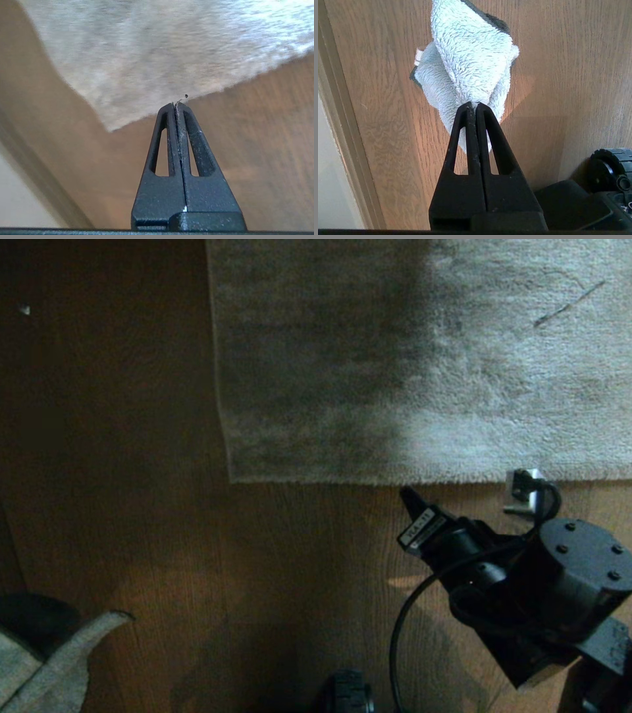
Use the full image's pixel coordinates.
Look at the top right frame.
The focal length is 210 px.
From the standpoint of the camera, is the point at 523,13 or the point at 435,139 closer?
the point at 523,13

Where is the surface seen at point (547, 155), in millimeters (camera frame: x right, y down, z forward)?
(177, 95, 542)

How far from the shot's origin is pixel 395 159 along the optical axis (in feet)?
1.725

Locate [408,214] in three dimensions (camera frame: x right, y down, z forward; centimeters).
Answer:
(-19.7, 28.6, 60.6)

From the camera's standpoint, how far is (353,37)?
391 mm

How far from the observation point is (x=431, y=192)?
57.6cm

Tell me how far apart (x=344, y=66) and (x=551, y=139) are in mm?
485

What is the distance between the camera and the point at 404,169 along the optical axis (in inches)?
21.30

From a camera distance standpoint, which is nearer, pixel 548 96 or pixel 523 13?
pixel 523 13

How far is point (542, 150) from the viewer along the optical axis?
21.04 inches

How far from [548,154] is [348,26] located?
52.0 centimetres

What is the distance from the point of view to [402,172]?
1.783 ft

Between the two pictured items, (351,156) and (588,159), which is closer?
(351,156)

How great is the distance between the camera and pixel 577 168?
0.564 metres

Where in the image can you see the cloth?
[471,61]

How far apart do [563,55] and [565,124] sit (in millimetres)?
159

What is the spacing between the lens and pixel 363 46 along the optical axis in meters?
0.402

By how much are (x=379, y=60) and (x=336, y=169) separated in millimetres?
248
